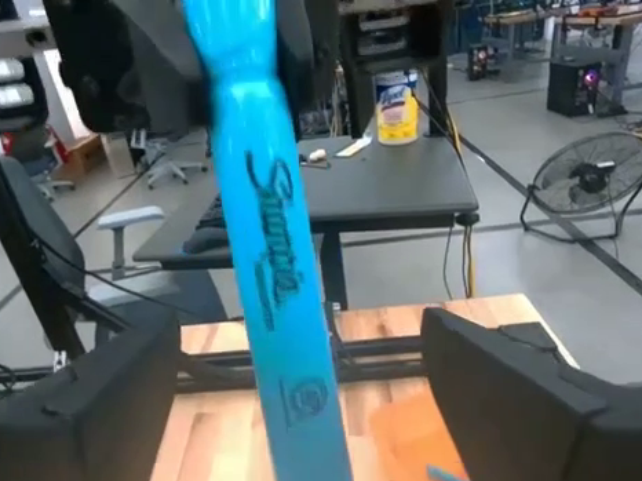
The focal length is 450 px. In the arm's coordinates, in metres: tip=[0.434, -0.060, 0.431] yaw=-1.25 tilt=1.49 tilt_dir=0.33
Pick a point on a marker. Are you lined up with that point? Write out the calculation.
Marker: pixel (266, 262)
Going straight down, the gripper lands at: (305, 326)
Offset right in the image ≈ -0.006 m
Offset up in the image ≈ -0.015 m (measured parallel to the ground, though from here the point appears above the landing spot)
Image right, in the arm's axes = (cos(yaw), sin(yaw)) = (cos(-1.25), sin(-1.25)) = (0.315, -0.949)
Image up, in the arm's axes = (-sin(yaw), cos(yaw)) = (0.949, 0.315)
Move = offset right × image right + offset up × image up = -0.006 × (0.315, -0.949) + (-0.015) × (0.949, 0.315) = (-0.016, 0.001) m
New position = tip + move = (0.434, -0.060) + (-0.016, 0.001) = (0.418, -0.059) m
Distance to move = √((-0.016)² + 0.001²) = 0.016 m
Lined up (within 0.02 m)? 0.016 < 0.02, so yes
